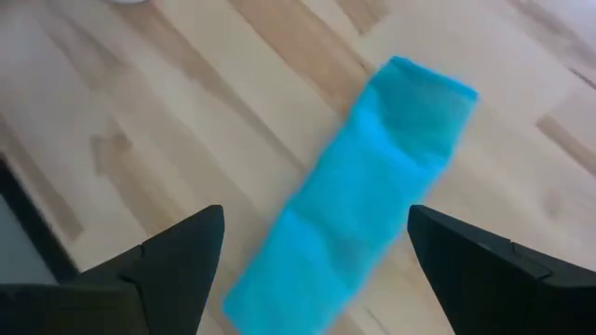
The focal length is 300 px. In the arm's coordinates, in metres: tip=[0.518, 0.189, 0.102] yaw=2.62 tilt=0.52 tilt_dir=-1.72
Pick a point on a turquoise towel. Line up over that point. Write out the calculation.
Turquoise towel: at (358, 194)
Going straight down, the gripper lands at: (342, 214)
Offset right in the picture ≈ 0.011 m
Offset up in the picture ≈ 0.012 m
Picture right, in the arm's axes = (cos(yaw), sin(yaw)) = (cos(2.62), sin(2.62)) = (-0.867, 0.498)
Picture up, in the arm's axes = (-sin(yaw), cos(yaw)) = (-0.498, -0.867)
Move = offset right * picture right + offset up * picture up = 0.011 * (-0.867, 0.498) + 0.012 * (-0.498, -0.867) = (-0.016, -0.005) m
Target = tip + move = (0.518, 0.189) + (-0.016, -0.005) = (0.502, 0.184) m
Distance to move = sqrt((-0.016)^2 + (-0.005)^2) = 0.017 m
Lined up before the move (within 0.02 m)? 0.017 < 0.02, so yes
